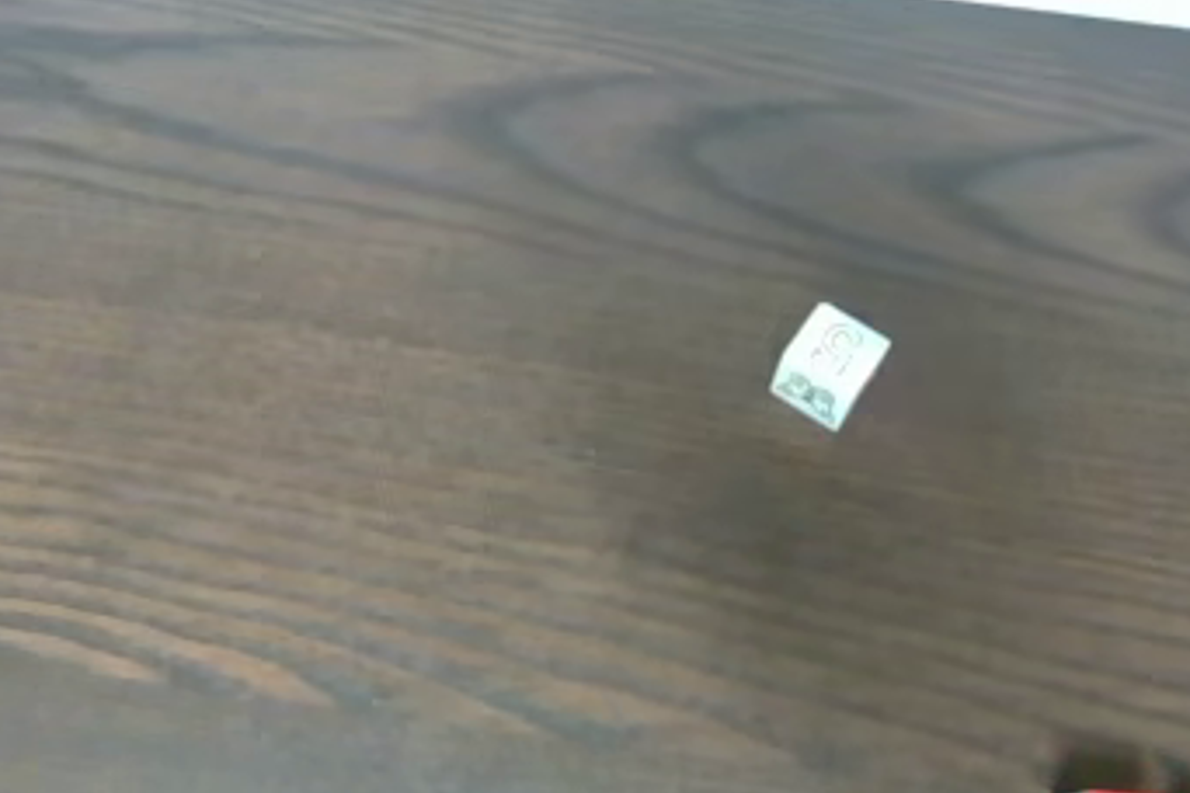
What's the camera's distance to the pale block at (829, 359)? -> 410 millimetres
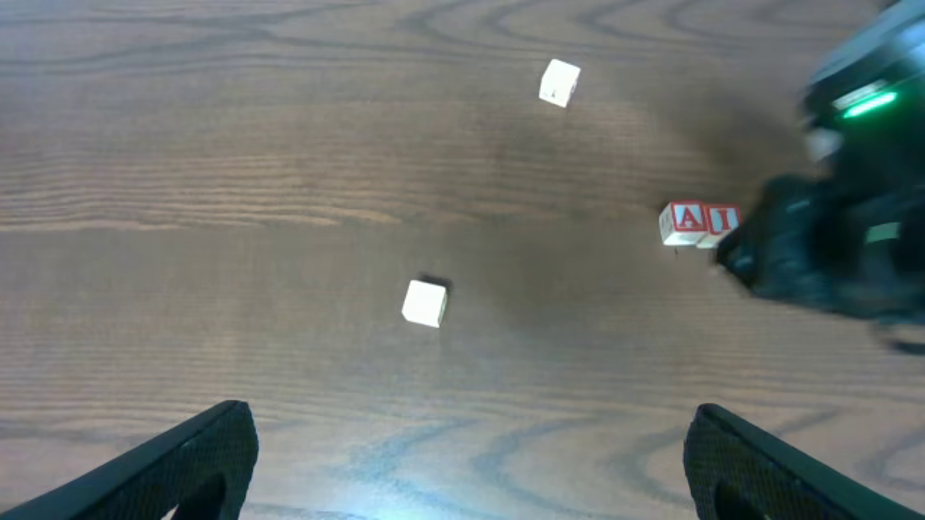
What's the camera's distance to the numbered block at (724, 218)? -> 411 millimetres
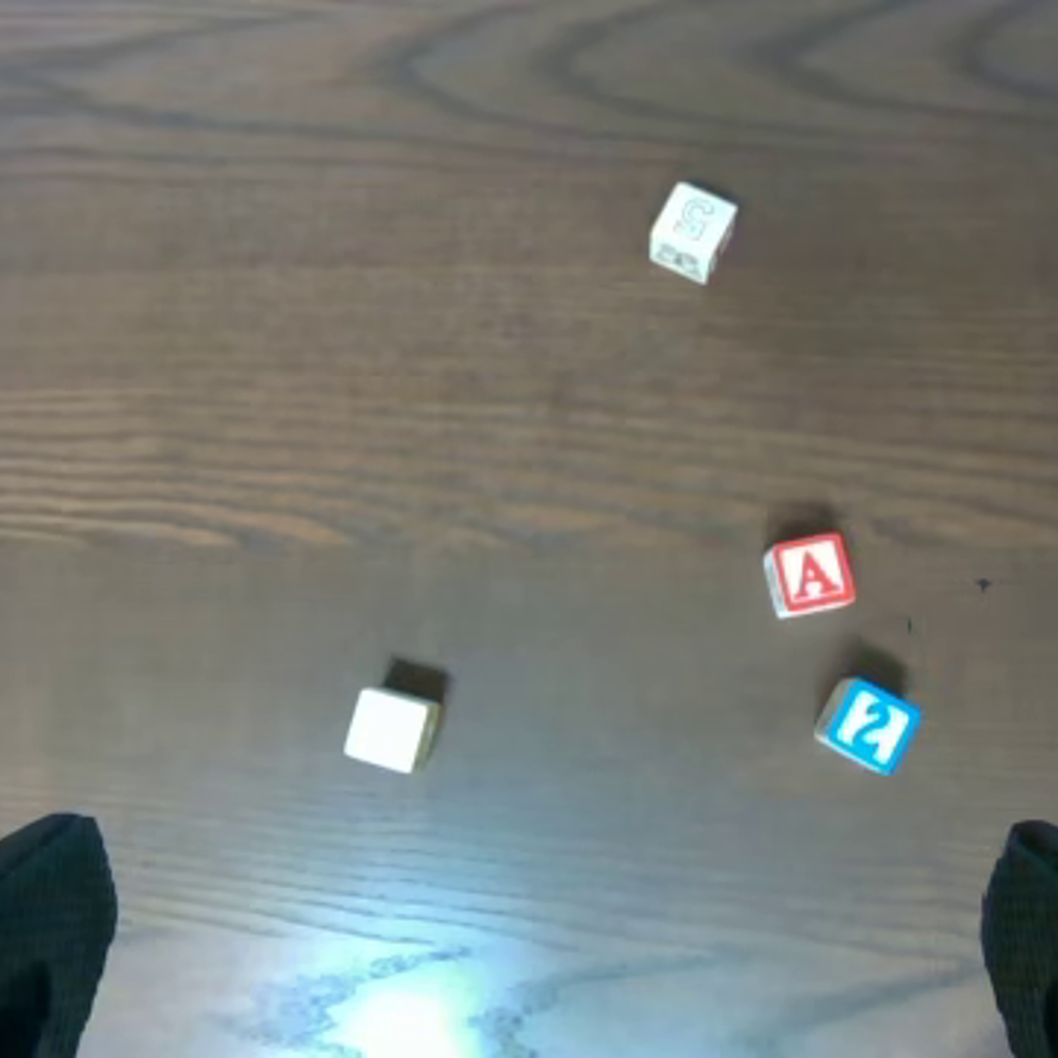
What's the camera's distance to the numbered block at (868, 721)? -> 395 millimetres
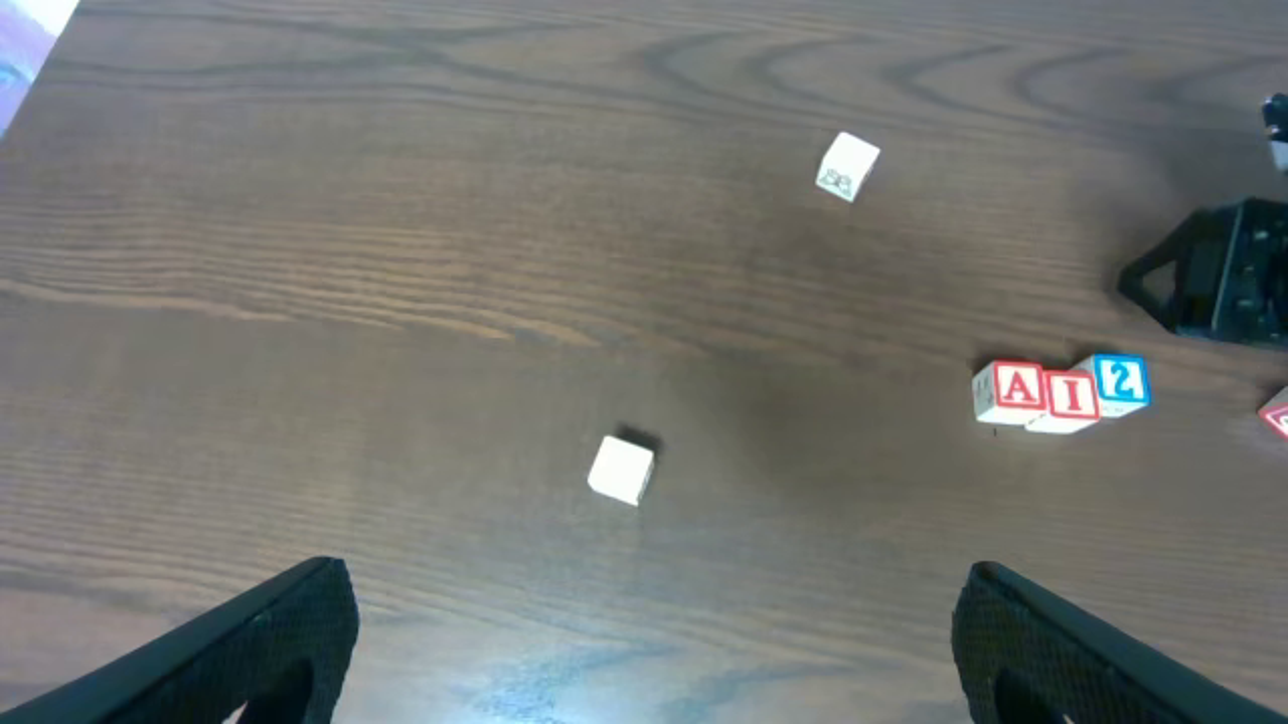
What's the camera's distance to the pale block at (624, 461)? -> 384 millimetres
